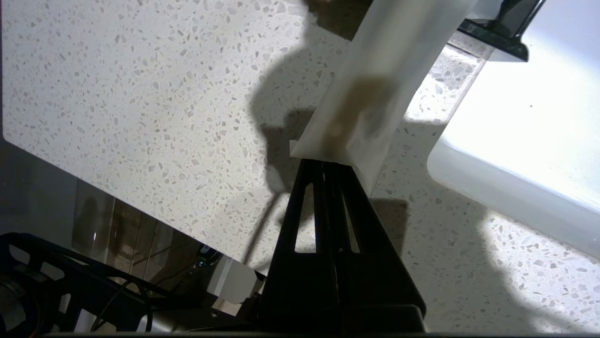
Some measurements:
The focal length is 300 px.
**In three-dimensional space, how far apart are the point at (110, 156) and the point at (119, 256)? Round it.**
From the point at (110, 156) to the point at (119, 256) it is 20 inches.

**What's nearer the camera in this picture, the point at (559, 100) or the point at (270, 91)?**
Out of the point at (559, 100) and the point at (270, 91), closest to the camera is the point at (270, 91).

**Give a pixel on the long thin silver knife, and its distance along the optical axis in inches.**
I can't tell, because I don't see any long thin silver knife.

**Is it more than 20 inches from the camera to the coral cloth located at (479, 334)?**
The camera can't see the coral cloth from here.

